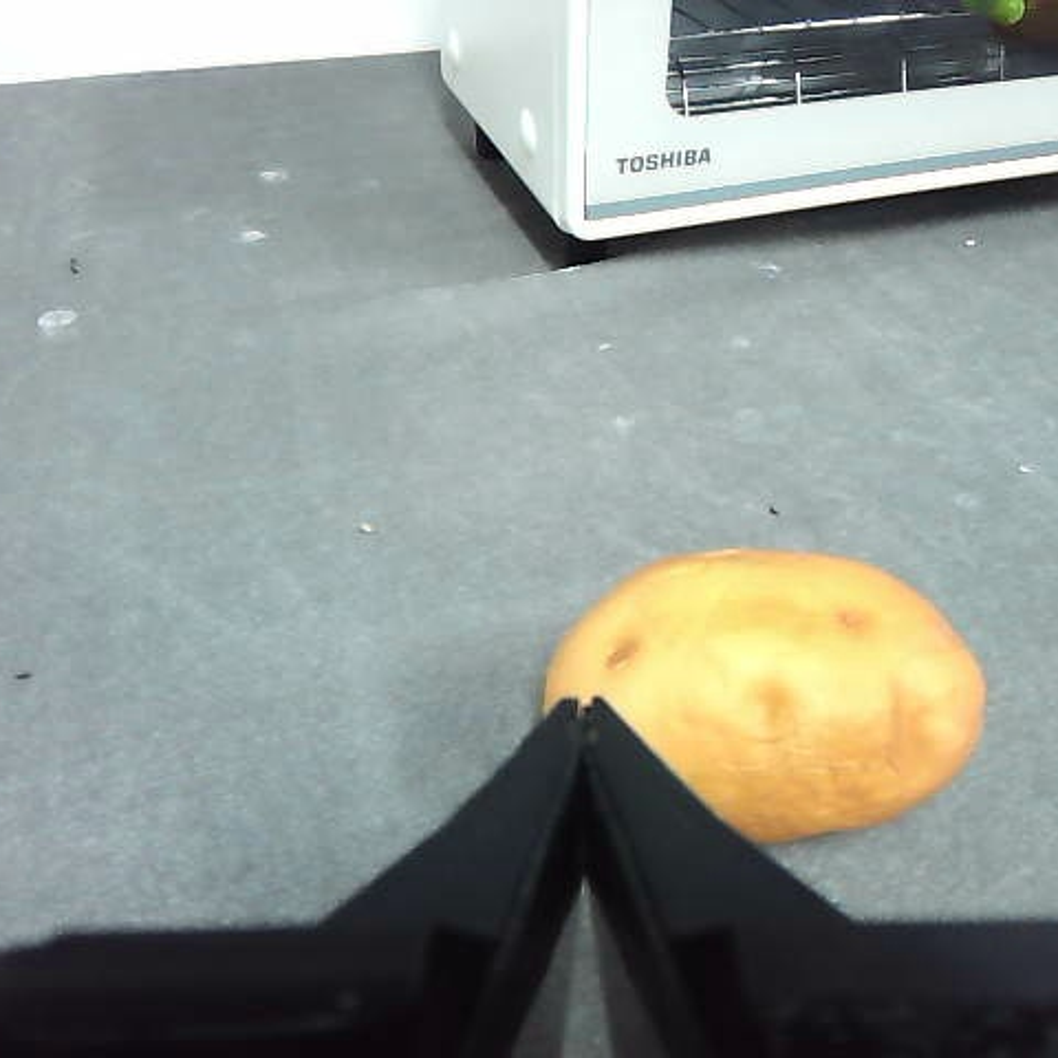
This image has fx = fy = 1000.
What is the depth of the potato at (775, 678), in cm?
20.6
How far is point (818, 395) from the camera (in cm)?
37.0
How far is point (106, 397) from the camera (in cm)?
36.2
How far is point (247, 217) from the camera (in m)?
0.481
